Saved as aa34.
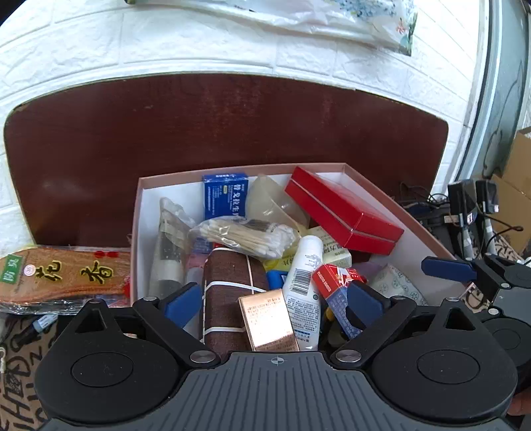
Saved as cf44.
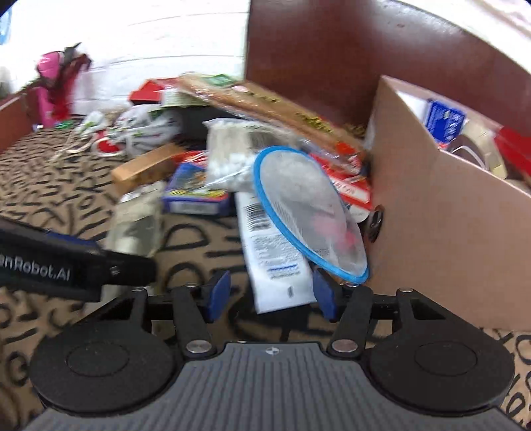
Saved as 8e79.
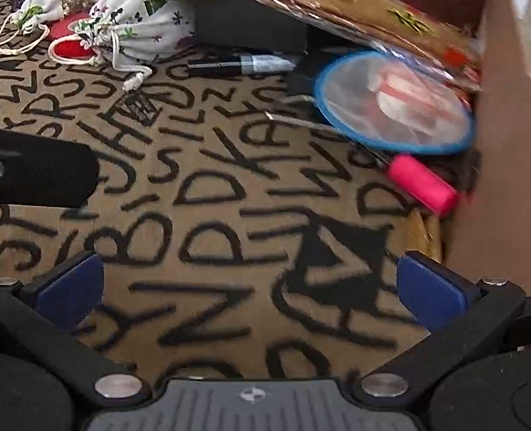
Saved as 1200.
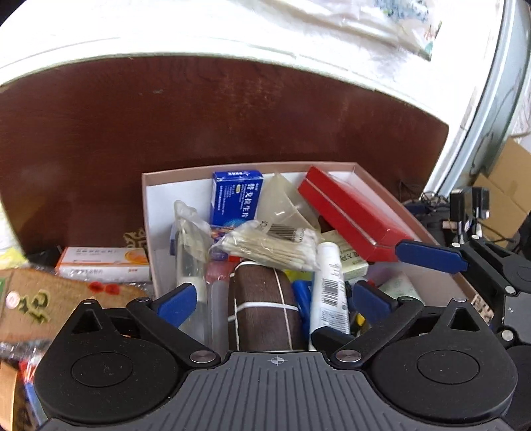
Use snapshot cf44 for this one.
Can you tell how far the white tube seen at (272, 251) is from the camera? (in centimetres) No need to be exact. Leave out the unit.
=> 17
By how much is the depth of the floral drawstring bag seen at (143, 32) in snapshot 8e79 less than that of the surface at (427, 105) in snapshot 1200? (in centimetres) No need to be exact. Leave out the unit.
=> 12
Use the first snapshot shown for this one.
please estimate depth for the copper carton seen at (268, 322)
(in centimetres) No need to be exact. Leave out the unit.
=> 16
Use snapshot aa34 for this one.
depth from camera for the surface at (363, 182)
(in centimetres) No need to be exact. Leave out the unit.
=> 34
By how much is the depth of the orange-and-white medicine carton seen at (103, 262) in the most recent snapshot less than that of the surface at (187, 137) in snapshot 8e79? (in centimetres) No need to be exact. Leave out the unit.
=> 7
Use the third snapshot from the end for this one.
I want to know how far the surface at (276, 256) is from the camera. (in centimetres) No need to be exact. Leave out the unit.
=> 17
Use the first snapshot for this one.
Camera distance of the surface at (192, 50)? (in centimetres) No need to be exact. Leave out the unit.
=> 23
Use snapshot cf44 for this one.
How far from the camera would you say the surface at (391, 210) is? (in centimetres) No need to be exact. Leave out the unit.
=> 13
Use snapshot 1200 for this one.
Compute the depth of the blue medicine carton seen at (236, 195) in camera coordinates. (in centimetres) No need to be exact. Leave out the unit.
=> 28
